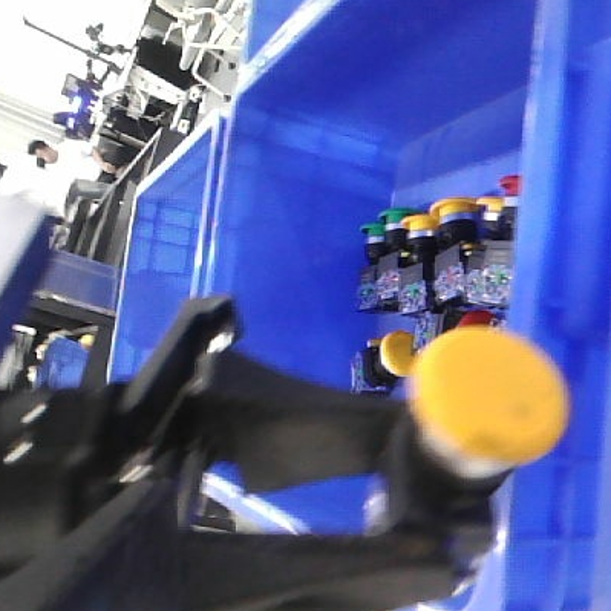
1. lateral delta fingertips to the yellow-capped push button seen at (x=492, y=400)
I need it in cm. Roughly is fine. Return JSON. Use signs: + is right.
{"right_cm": 2}
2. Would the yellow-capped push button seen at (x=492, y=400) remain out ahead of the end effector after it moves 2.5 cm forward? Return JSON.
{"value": true}
